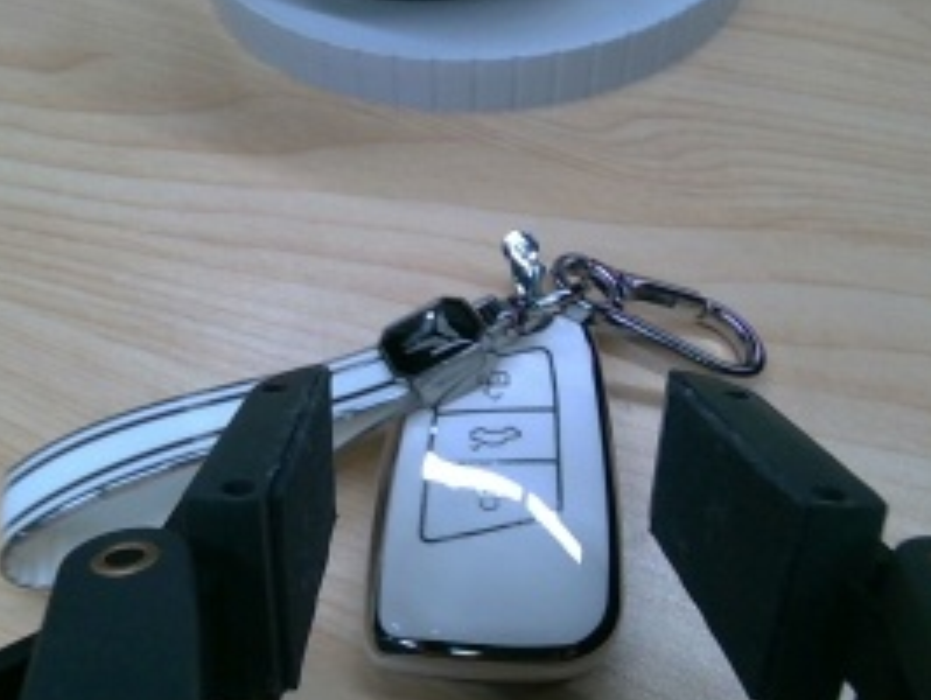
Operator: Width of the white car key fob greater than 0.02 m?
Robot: yes
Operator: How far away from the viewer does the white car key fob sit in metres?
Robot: 0.117 m
